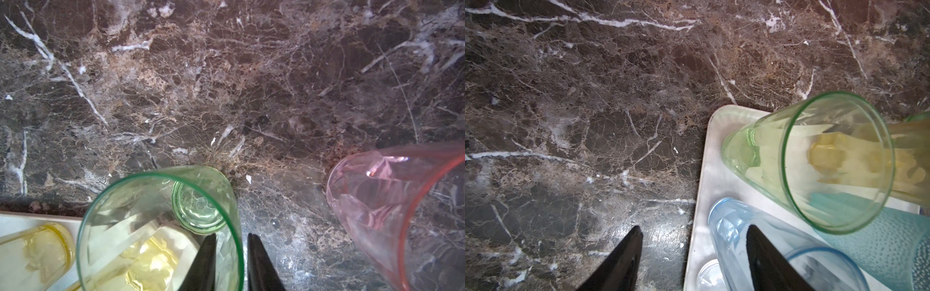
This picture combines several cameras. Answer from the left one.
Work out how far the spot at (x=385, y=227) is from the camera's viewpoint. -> Approximately 0.072 metres.
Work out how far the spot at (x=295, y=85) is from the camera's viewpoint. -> Approximately 0.153 metres.
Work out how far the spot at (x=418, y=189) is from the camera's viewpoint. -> Approximately 0.064 metres.
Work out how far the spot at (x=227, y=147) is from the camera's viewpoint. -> Approximately 0.163 metres.
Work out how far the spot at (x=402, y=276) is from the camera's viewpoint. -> Approximately 0.065 metres.
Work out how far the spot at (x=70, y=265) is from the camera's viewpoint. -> Approximately 0.182 metres.
